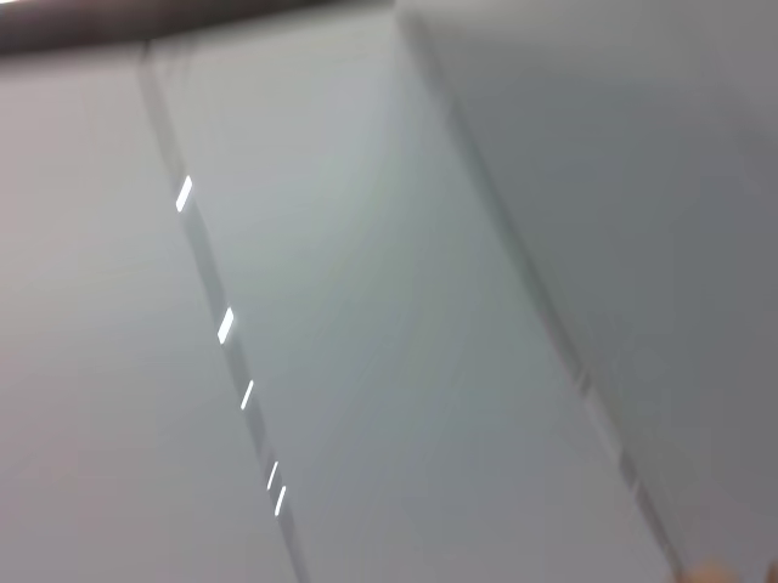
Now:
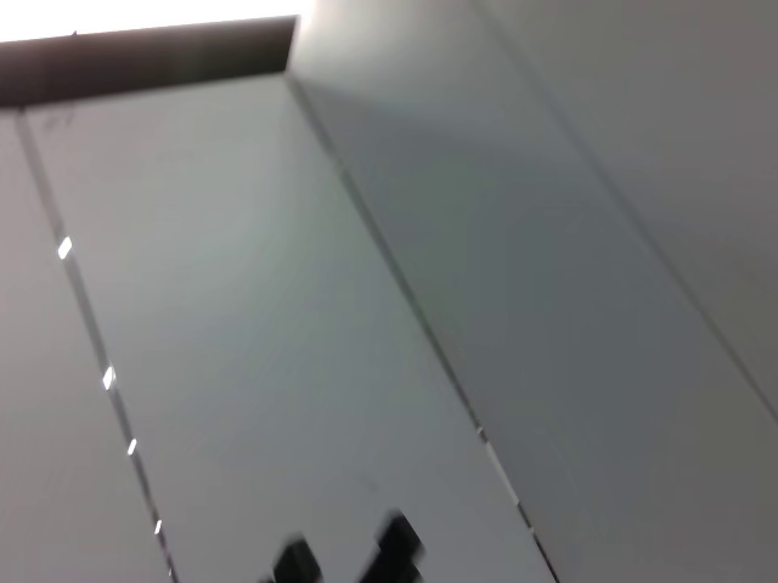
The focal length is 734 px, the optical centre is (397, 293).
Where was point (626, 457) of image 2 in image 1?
[739, 428]
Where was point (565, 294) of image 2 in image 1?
[670, 263]
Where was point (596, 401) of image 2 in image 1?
[705, 372]
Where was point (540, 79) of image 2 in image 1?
[636, 42]
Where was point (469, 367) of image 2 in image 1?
[570, 339]
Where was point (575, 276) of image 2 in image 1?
[680, 244]
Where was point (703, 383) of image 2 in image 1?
out of view
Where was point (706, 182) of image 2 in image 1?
out of view
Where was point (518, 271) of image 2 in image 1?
[618, 241]
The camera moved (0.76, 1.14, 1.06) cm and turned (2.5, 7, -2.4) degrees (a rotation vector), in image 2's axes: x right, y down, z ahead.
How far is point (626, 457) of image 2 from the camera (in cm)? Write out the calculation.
Same point in image 1: (739, 428)
Lens distortion: small
Corrected for the turn = (739, 428) rotated by (-2.5, -7, 2.4) degrees = (632, 466)
Shift in y = 466 − 457 = 9 px, too small to triangulate
Depth ≈ 77.3 cm
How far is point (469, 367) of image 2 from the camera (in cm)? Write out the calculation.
Same point in image 1: (570, 339)
Lens distortion: small
Corrected for the turn = (570, 339) rotated by (-2.5, -7, 2.4) degrees = (475, 375)
Shift in y = 375 − 367 = 8 px, too small to triangulate
Depth ≈ 95.7 cm
